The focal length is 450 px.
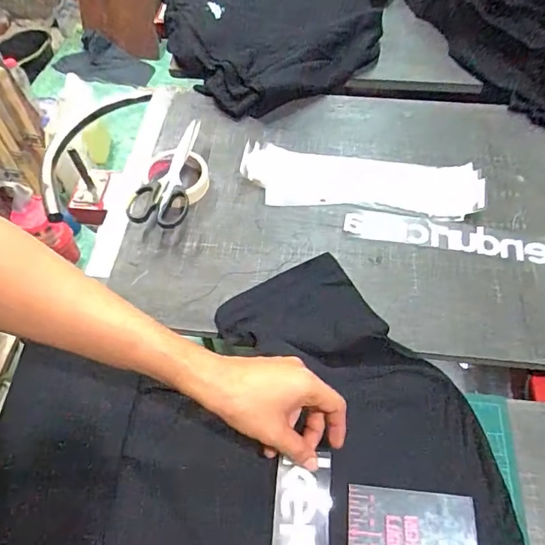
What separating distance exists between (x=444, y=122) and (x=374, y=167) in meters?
0.161

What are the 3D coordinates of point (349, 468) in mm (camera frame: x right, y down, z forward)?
(75, 192, 443)

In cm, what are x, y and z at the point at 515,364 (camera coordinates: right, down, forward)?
(27.7, 10.5, 51.8)

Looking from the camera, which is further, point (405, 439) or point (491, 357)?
point (491, 357)

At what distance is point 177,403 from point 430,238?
383mm

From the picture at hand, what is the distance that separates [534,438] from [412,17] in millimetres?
823

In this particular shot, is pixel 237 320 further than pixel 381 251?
No

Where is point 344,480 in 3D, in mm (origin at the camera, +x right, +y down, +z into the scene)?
(69, 201, 437)

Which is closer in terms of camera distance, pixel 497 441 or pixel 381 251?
pixel 497 441

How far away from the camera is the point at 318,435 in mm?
433

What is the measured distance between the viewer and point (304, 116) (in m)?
0.734

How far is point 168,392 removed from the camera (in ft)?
1.623

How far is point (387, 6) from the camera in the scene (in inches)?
36.31

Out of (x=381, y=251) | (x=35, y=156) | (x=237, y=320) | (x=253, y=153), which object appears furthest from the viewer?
(x=35, y=156)

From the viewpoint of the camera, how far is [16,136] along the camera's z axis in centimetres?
146.8

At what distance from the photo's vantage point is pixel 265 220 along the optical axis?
623 mm

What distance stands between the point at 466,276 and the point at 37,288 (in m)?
0.484

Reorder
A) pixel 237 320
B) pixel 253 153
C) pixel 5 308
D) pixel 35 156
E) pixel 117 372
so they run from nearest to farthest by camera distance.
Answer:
pixel 5 308, pixel 117 372, pixel 237 320, pixel 253 153, pixel 35 156

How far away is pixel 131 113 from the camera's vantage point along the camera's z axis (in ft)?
6.546

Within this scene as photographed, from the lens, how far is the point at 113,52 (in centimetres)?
229.9

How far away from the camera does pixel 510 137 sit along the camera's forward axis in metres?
0.700

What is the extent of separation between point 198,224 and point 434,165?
1.184 ft

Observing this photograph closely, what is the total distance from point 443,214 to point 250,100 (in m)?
0.357
